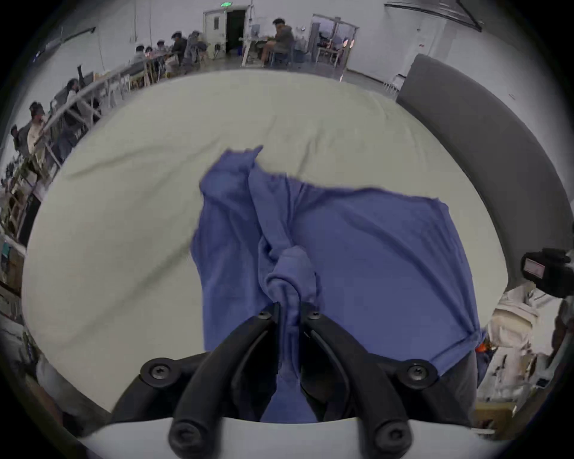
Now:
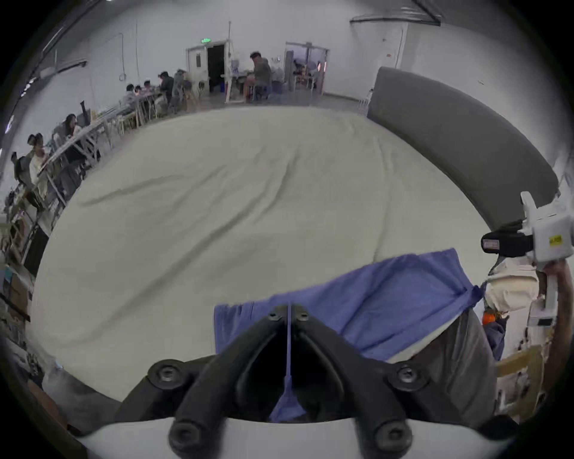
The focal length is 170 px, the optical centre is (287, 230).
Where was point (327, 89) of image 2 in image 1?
[351, 66]
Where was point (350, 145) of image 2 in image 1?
[382, 130]
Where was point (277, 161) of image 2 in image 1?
[296, 136]
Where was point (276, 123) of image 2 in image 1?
[297, 91]
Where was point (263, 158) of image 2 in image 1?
[278, 130]
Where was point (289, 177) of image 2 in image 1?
[310, 160]
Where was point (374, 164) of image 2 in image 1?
[408, 159]
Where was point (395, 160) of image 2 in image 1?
[428, 158]
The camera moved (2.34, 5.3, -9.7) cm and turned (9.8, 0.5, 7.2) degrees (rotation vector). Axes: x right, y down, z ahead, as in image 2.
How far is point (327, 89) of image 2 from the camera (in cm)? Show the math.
Match in image 1: (351, 66)
Lens distortion: too large to triangulate
Depth by eye ≈ 527.6 cm
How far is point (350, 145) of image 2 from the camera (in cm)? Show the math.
Match in image 1: (382, 130)
Lens distortion: too large to triangulate
Depth by eye ≈ 63.0 cm
